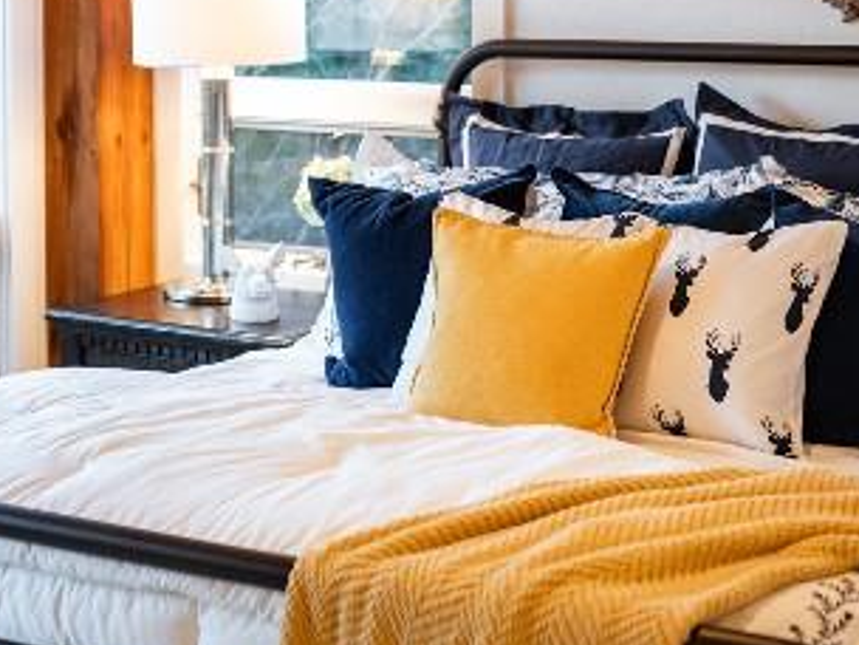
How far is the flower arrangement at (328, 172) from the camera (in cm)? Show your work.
Edge pixels: (346, 155), (303, 223)
Physical span ~ 18.6 cm
Span in the image = sqrt((346 - 303)**2 + (223 - 155)**2) = 80 px
Focal length ~ 2130 px
Depth = focal length * physical span / span in the image = 2130 * 18.6 / 80 = 495.2 cm
